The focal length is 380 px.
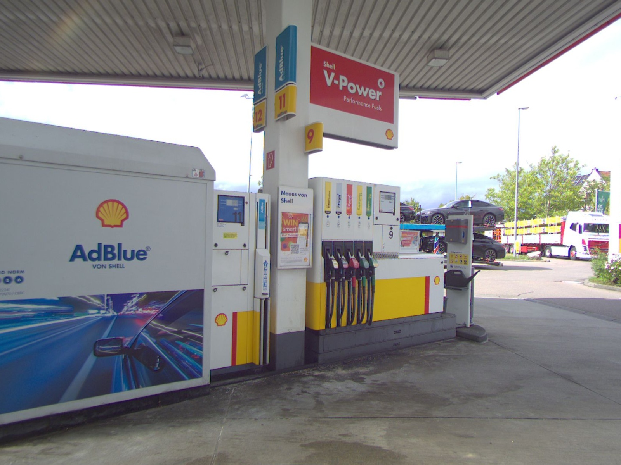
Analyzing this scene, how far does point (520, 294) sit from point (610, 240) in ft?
23.2

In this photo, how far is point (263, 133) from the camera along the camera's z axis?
443cm

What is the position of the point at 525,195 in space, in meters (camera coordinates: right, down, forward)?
(39.36, -6.42, 71.76)

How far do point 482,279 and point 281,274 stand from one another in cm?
1257

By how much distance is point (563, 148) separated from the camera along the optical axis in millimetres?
60333

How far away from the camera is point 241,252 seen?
3926mm

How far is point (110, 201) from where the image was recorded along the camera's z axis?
10.1 ft

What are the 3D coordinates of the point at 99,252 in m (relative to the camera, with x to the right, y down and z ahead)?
(-1.71, 0.16, 3.02)

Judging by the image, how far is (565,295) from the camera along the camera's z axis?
11086 mm

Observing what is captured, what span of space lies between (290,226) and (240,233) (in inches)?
24.1

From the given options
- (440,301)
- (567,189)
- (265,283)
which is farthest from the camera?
(567,189)

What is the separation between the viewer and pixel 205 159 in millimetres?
3584

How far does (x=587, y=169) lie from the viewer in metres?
71.6

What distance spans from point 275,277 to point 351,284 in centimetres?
99

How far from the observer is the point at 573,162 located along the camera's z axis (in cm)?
5931

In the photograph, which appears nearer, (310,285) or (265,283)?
(265,283)

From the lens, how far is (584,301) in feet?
32.9

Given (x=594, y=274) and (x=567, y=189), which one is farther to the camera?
(x=567, y=189)

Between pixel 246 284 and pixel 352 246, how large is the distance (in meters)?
1.45

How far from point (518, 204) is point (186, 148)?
78697mm

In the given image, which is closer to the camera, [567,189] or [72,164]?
[72,164]

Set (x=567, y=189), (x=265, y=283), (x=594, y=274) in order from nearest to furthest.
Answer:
(x=265, y=283) < (x=594, y=274) < (x=567, y=189)

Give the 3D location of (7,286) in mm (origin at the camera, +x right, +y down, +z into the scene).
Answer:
(-2194, 380, 2685)
